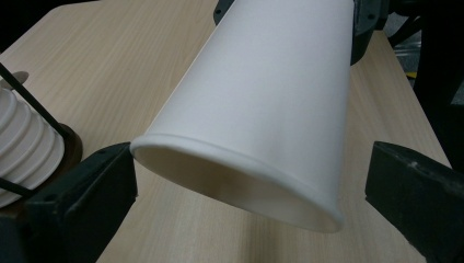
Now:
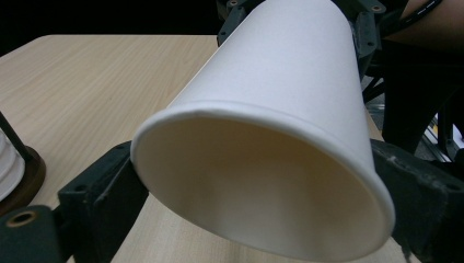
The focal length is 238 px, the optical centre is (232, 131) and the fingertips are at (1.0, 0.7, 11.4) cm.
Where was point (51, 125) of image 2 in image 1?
[79, 101]
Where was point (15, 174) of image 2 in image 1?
[58, 151]
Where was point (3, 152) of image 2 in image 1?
[44, 133]
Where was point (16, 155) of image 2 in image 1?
[55, 133]
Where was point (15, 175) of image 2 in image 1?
[58, 152]
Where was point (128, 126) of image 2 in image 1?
[148, 96]
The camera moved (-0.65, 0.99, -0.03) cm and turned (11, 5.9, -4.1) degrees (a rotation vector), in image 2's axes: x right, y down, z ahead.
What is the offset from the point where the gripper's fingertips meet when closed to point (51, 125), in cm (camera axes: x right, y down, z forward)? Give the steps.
Match in image 1: (79, 101)
Lens distortion: small
Corrected for the turn = (79, 101) rotated by (-11, -5.9, 4.1) degrees = (45, 134)
Shift in y = 134 − 125 = 9 px, too small to triangulate
Depth by eye ≈ 27.2 cm
Right of the camera = (x − centre x) × depth / focal length = (51 − 232) × 27.2 / 238 = -20.7 cm
Down from the camera = (y − centre y) × depth / focal length = (125 − 131) × 27.2 / 238 = -0.7 cm
From the fingertips = (right, down, depth) − fingertips = (-20.7, -0.7, 27.2) − (1.0, 0.7, 11.4) = (-21.7, -1.4, 15.8) cm
Would closing now pinch that exact spot? no
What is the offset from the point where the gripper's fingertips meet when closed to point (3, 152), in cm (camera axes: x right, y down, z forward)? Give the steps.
Match in image 1: (44, 133)
Lens distortion: small, but the shift is too small to rely on once the turn is undone
Depth by eye ≈ 18.6 cm
Right of the camera = (x − centre x) × depth / focal length = (3 − 232) × 18.6 / 238 = -17.9 cm
Down from the camera = (y − centre y) × depth / focal length = (152 − 131) × 18.6 / 238 = 1.6 cm
From the fingertips = (right, down, depth) − fingertips = (-17.9, 1.6, 18.6) − (1.0, 0.7, 11.4) = (-18.9, 0.9, 7.2) cm
Would closing now pinch that exact spot? no
